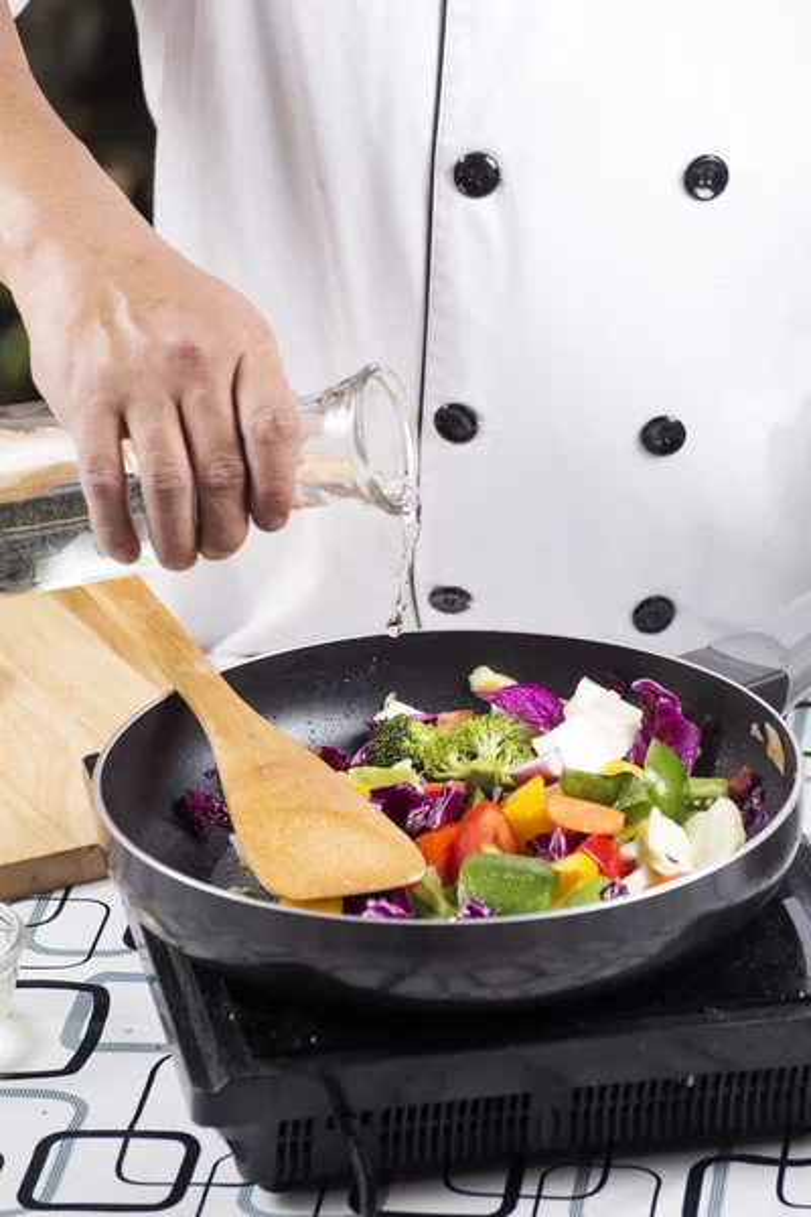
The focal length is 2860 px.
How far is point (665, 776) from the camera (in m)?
1.307
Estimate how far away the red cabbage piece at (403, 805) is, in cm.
132.4
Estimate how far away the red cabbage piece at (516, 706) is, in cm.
139.1
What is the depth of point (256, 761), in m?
1.292
